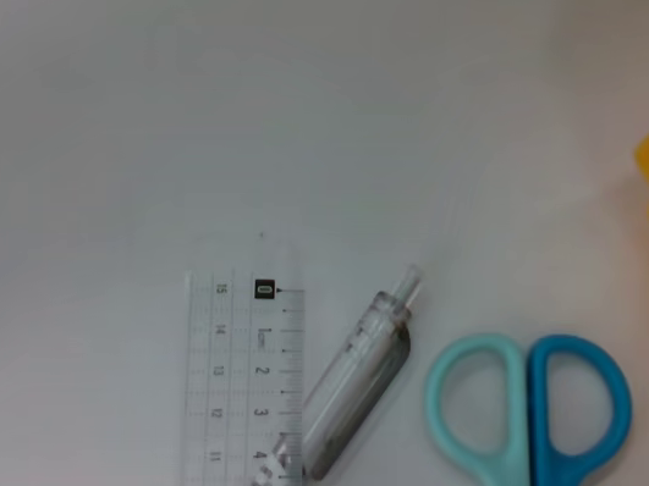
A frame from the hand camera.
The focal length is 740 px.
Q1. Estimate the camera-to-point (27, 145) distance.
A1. 0.213 metres

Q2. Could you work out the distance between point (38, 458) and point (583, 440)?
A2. 0.138 metres

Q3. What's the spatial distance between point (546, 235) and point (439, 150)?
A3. 0.038 metres

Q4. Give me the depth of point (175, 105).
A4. 0.215 metres

